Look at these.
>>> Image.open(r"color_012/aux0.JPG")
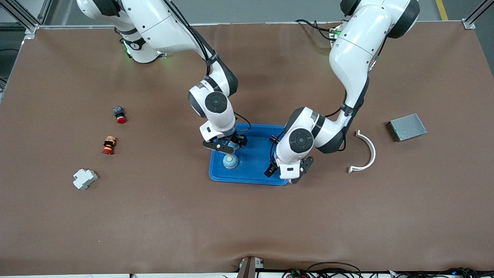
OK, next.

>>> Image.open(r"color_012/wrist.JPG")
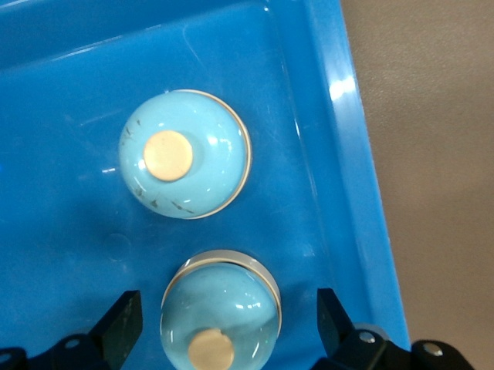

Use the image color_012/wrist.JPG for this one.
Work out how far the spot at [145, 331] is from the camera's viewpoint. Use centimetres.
Approx. 17.2 centimetres
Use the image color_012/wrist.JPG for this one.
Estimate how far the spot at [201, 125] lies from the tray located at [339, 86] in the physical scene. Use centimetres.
Approx. 6.0 centimetres
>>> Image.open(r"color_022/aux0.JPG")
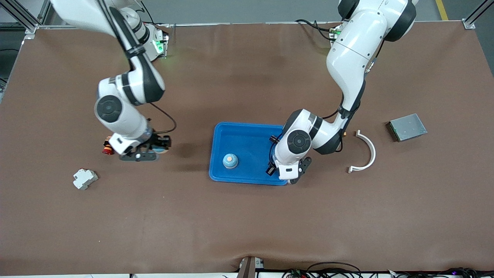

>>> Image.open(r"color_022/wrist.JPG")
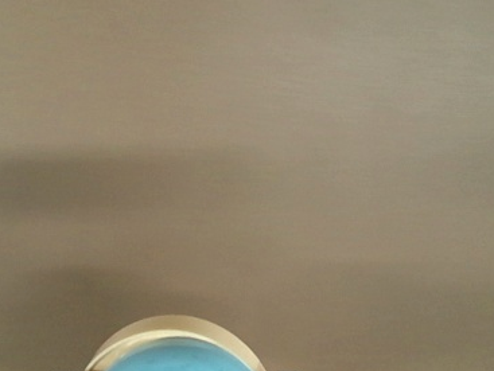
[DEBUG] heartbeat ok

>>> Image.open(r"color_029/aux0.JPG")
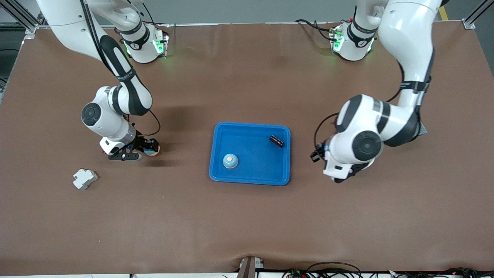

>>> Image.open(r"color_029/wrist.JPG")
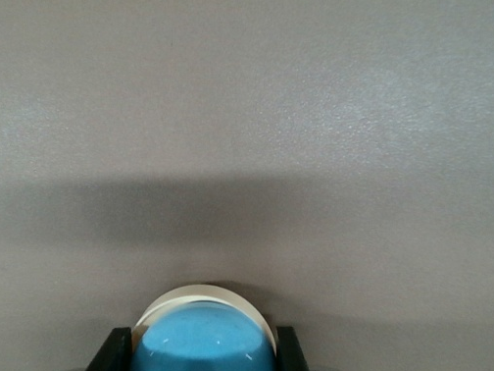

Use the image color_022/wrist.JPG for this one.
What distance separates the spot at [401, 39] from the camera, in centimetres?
Approx. 26.3 centimetres
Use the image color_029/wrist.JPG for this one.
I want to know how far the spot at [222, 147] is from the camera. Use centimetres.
Approx. 16.2 centimetres
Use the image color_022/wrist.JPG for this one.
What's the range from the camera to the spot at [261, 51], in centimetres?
Approx. 26.0 centimetres
